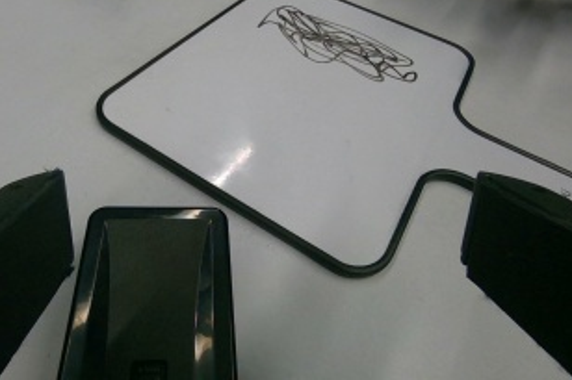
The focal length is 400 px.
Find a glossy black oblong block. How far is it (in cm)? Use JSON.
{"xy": [149, 332], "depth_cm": 11.6}
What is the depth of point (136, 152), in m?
0.198
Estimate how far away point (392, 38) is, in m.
0.282
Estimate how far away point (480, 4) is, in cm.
33.5
